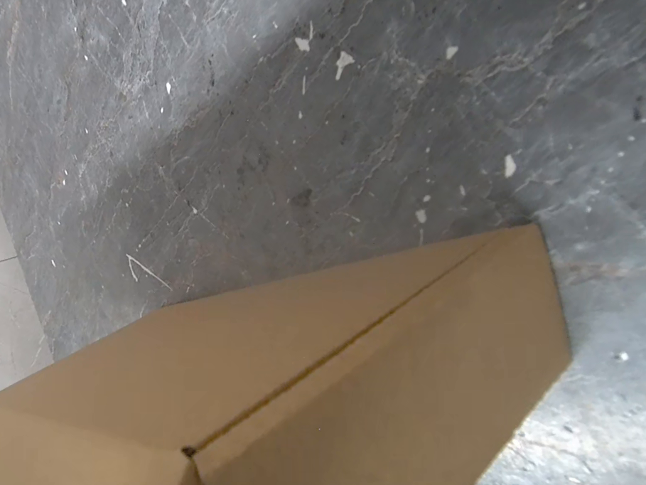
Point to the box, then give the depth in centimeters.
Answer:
(315,400), 11.0 centimeters

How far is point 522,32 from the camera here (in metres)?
0.199

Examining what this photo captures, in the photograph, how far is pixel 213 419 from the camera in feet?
0.320

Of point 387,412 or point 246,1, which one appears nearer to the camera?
point 387,412

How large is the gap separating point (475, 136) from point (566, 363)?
0.084 meters

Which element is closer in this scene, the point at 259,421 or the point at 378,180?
the point at 259,421

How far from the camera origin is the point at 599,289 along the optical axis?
0.202 metres

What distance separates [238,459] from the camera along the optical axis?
0.089m

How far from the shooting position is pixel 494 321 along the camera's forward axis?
0.176 meters

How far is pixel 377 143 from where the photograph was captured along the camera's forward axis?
9.35 inches

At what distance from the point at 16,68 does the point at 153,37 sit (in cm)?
26.8

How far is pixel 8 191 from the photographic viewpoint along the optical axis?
583mm

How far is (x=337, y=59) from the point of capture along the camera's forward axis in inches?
9.45

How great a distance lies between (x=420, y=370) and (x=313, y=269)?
0.459 ft

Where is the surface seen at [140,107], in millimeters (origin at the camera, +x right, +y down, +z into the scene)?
(-133, -95, 340)

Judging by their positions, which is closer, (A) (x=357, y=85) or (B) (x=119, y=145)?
(A) (x=357, y=85)

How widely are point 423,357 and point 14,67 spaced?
0.526 metres

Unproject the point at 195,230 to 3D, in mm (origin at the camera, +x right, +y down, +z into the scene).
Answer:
(-89, -8, 333)
